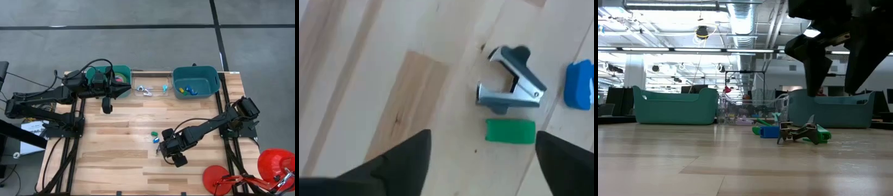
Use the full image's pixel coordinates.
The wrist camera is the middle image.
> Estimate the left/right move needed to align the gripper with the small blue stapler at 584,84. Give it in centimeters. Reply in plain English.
Relative to the jaws, the side-to-side position of the small blue stapler at 584,84 is 8.1 cm right.
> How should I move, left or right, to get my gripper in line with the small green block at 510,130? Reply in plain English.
The small green block at 510,130 lies to the gripper's right.
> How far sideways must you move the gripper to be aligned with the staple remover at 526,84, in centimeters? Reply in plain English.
The left-right offset of the staple remover at 526,84 with respect to the end effector is 3.6 cm right.
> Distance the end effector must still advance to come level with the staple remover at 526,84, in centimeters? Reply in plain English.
The fingertips would come level with the staple remover at 526,84 after a forward move of 5.5 cm.
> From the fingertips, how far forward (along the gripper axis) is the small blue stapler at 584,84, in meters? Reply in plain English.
To be level with the small blue stapler at 584,84, the gripper must still advance 0.055 m.
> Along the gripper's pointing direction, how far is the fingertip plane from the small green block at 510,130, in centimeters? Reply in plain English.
Ignoring sideways offset, the small green block at 510,130 is ahead of the fingertips along the gripper's axis by 3.8 cm.
